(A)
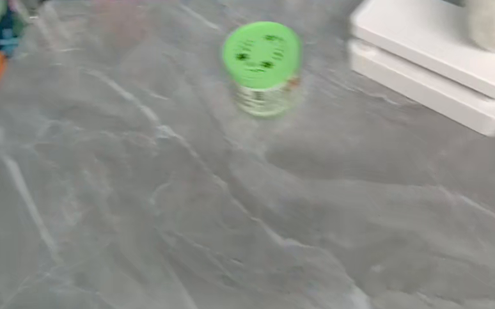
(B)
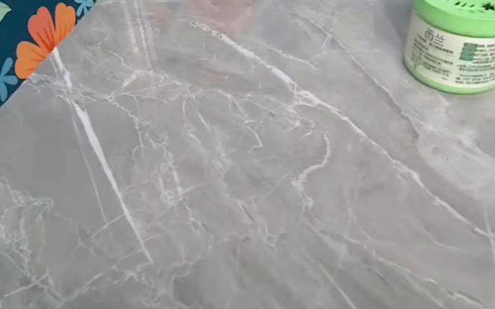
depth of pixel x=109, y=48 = 33 cm
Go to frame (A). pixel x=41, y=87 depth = 45 cm
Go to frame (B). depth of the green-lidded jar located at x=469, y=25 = 24 cm
